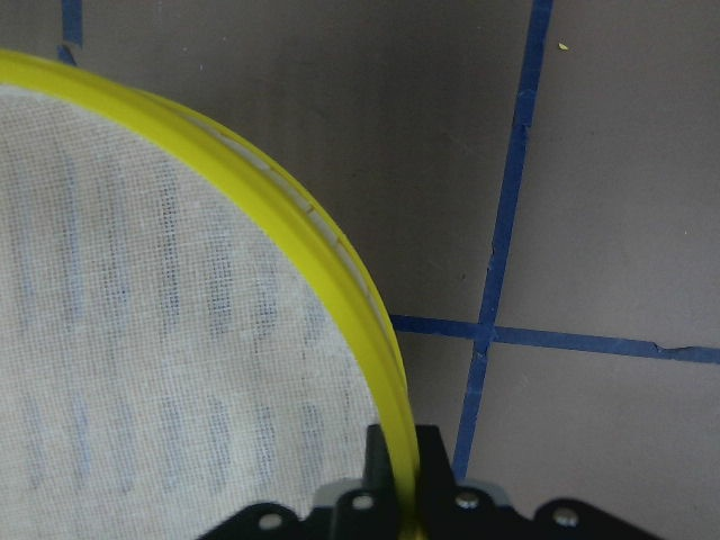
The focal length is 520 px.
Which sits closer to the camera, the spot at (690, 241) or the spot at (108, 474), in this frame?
The spot at (108, 474)
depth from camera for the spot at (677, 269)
29.7 cm
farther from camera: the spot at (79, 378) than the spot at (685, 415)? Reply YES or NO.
NO
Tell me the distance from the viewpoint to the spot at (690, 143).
27.9 cm
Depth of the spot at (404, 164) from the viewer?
28.3 cm
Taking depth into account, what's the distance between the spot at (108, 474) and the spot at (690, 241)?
30.5 cm
